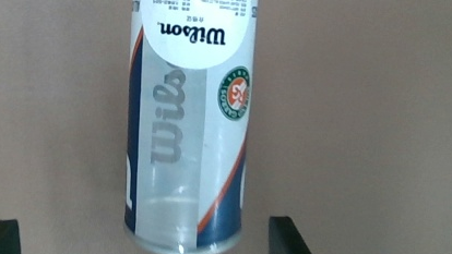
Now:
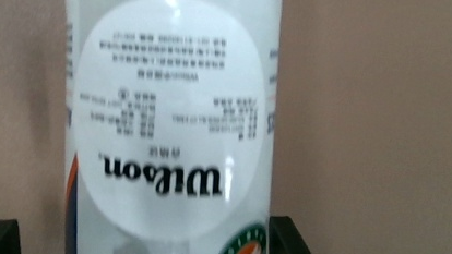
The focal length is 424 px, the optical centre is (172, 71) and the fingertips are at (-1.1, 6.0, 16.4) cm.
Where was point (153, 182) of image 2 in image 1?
[188, 35]
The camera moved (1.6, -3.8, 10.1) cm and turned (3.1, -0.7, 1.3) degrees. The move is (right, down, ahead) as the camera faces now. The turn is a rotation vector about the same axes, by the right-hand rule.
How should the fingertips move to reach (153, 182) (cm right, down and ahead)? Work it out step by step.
Same point in image 1: (188, 35)
Lens distortion: small
Without the rotation = (188, 35) rotated by (-3.1, 0.7, -1.3) degrees = (193, 58)
Parallax in y = 58 - 182 = -124 px
Pixels from centre = 58 - 71 = -13 px
Depth = (focal length * move down - pixels from centre * move ahead) / parallax = (424 * (-3.8) - (-13) * 10.1) / (-124) = (-1611.2 - (-131.3)) / (-124) = -1479.9 / (-124) = 11.9 cm
Right of the camera = (x - centre x) * depth / focal length = (153 - 172) * 11.9 / 424 = -0.5 cm
Down from the camera = (y - centre y) * depth / focal length = (182 - 71) * 11.9 / 424 = 3.1 cm
From the fingertips = (right, down, depth) - fingertips = (-0.5, 3.1, 11.9) - (-1.1, 6.0, 16.4) = (0.6, -2.9, -4.5) cm
Would closing now pinch that exact spot? no
